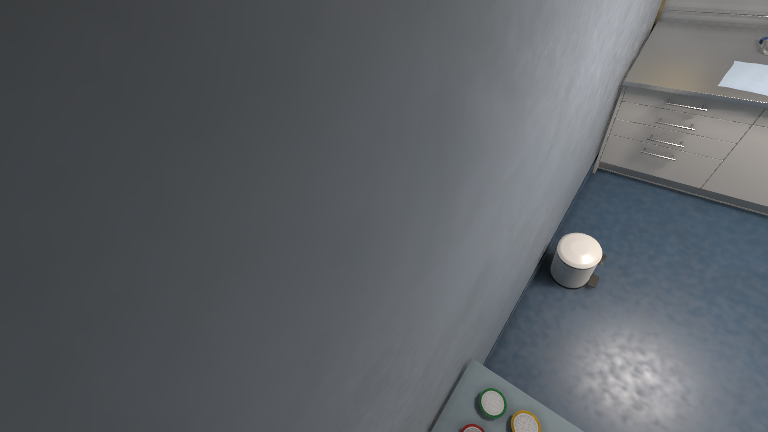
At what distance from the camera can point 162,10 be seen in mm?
197

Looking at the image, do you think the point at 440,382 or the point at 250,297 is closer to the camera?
the point at 250,297

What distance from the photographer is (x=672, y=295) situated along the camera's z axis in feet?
7.041

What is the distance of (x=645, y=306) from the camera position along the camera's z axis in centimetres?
215.4

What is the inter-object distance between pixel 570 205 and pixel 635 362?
3.611 ft

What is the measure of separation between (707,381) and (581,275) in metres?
0.820

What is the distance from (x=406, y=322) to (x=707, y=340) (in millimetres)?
2288

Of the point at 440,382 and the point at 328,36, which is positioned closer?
the point at 328,36

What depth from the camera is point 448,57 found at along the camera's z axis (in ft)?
1.490

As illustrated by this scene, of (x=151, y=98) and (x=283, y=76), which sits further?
(x=283, y=76)

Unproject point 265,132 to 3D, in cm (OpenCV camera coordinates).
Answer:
(-9.9, -7.0, 28.0)

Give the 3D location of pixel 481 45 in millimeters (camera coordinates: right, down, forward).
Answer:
(148, -260, 513)

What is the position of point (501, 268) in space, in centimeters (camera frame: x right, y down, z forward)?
(47.3, 21.1, 135.6)

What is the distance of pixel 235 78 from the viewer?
244 mm

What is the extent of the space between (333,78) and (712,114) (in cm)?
253.9

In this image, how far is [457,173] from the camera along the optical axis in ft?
2.070

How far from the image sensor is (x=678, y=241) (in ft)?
7.570

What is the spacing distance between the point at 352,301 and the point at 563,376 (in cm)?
212.4

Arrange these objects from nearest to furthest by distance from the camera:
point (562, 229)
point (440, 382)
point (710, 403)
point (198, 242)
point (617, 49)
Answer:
1. point (198, 242)
2. point (440, 382)
3. point (617, 49)
4. point (710, 403)
5. point (562, 229)

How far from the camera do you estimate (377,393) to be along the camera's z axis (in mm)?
757

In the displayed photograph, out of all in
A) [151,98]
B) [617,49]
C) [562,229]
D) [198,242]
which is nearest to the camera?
[151,98]

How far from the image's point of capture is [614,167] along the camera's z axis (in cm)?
267.3

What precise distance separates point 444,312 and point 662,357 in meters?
1.902
